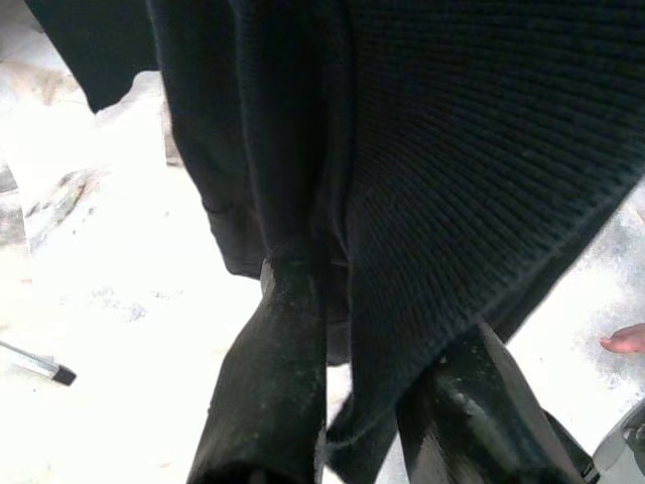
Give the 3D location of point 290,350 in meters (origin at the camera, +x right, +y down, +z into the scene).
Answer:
(-0.004, 0.015, 0.058)

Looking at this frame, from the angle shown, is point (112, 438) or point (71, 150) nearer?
point (112, 438)

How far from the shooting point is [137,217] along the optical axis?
2.793ft

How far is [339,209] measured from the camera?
0.280ft

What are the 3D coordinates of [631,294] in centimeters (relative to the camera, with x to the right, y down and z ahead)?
(56.1, 9.0, 72.0)

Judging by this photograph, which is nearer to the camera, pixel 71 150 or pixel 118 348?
pixel 118 348

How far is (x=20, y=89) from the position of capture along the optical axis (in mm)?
1033

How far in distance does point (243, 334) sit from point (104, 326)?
80.7cm

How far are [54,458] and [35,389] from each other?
0.412ft

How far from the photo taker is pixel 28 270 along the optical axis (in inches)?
32.04

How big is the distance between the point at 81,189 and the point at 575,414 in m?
1.054

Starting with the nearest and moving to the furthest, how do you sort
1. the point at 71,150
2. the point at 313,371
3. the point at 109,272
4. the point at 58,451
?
the point at 313,371 < the point at 58,451 < the point at 109,272 < the point at 71,150

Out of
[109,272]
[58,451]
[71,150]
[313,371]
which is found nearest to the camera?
[313,371]

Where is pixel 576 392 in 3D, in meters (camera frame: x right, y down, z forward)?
(0.419, 0.241, 0.653)

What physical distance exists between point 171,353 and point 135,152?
0.482 m

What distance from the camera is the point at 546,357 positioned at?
2.222ft

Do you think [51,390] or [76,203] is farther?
[76,203]

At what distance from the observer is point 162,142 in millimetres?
935

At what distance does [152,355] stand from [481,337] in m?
0.765

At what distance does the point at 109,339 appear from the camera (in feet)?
2.438

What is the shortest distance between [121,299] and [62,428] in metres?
0.232

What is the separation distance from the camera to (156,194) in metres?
0.873

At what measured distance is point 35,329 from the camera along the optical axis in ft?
2.490
